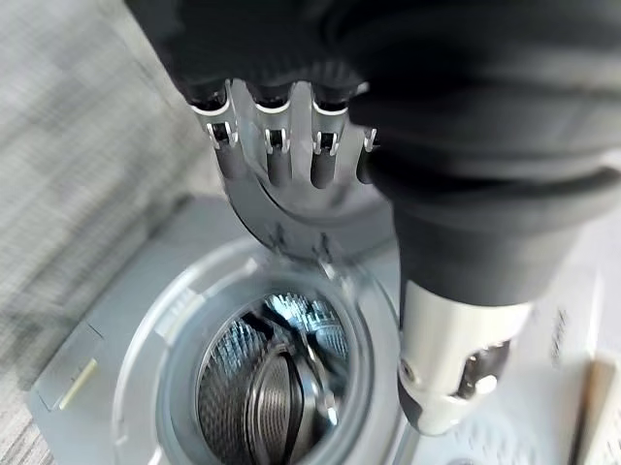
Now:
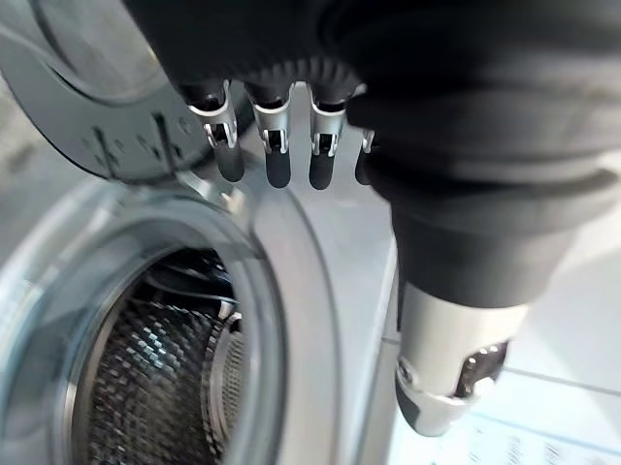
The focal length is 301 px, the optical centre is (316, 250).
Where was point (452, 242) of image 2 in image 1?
on the gripper
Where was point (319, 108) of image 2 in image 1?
on the gripper
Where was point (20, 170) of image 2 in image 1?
[191, 212]
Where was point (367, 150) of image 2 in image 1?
on the gripper
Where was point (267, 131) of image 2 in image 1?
on the gripper
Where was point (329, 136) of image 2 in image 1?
on the gripper
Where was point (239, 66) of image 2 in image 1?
on the gripper
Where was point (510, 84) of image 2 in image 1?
on the gripper
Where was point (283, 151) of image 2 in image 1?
on the gripper
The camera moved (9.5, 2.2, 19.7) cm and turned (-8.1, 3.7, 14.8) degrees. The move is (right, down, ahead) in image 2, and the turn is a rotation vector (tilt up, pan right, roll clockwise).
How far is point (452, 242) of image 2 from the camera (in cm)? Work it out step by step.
Same point in image 1: it moves with the camera, so can't triangulate
Depth by eye ≈ 6.1 cm
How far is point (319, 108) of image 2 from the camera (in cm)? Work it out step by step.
Same point in image 1: it moves with the camera, so can't triangulate
Depth by eye ≈ 13.3 cm
